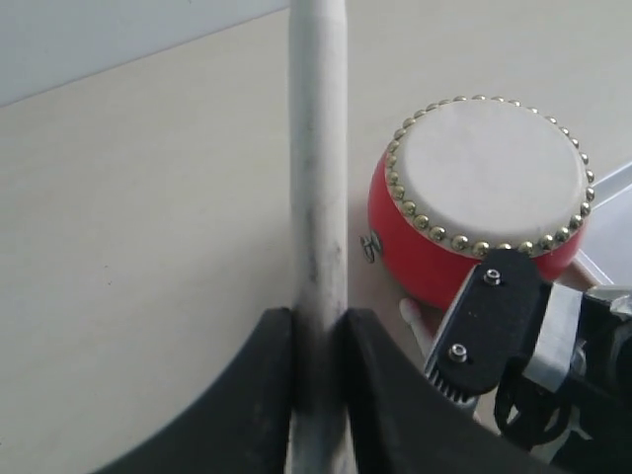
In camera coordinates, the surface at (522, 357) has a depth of 18.0 centimeters.
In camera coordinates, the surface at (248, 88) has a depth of 49.6 centimeters.
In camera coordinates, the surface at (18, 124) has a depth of 48.3 centimeters.
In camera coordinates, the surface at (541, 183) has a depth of 28.1 centimeters.
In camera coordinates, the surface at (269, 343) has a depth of 9.6 centimeters.
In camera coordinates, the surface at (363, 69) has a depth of 50.3 centimeters.
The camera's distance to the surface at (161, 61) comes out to 52.5 centimeters.
